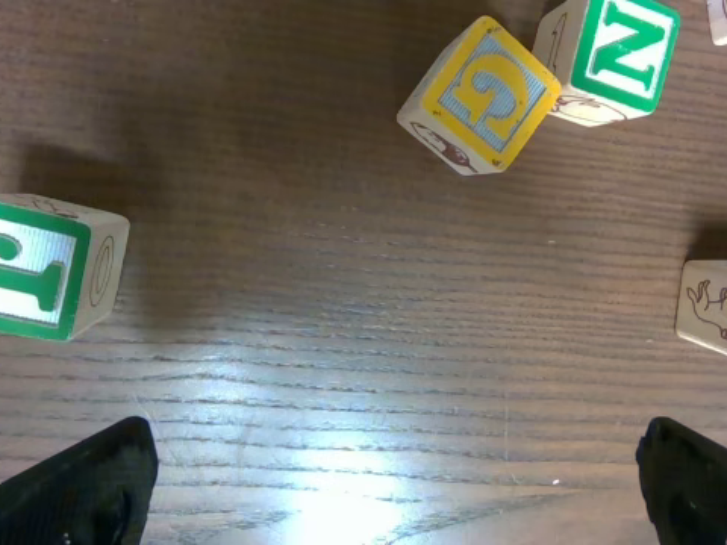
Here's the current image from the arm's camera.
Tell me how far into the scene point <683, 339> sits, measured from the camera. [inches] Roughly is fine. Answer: Point <683, 339> sits about 7 inches away.
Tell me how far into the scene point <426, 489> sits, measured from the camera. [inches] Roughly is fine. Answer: Point <426, 489> sits about 7 inches away.
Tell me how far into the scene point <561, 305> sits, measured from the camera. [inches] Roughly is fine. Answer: Point <561, 305> sits about 7 inches away.
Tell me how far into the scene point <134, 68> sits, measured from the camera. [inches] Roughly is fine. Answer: Point <134, 68> sits about 6 inches away.
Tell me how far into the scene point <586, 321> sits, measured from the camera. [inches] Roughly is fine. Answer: Point <586, 321> sits about 7 inches away.
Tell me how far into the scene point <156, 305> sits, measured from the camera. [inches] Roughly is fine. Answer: Point <156, 305> sits about 6 inches away.
